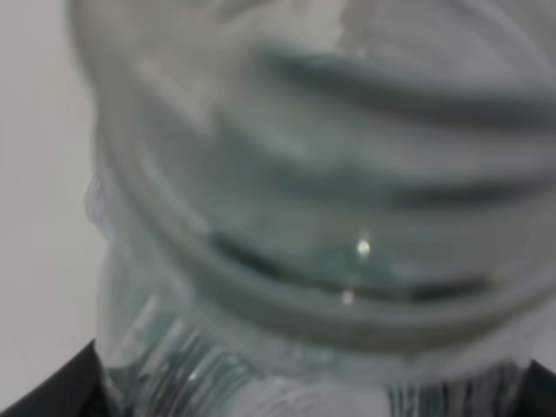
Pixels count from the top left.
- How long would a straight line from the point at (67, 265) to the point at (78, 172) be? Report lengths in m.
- approx 0.052 m
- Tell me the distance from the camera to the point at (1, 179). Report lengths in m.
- About 0.177 m.
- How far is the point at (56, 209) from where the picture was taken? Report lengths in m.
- 0.204 m or so.
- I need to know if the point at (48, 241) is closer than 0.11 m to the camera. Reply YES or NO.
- NO.
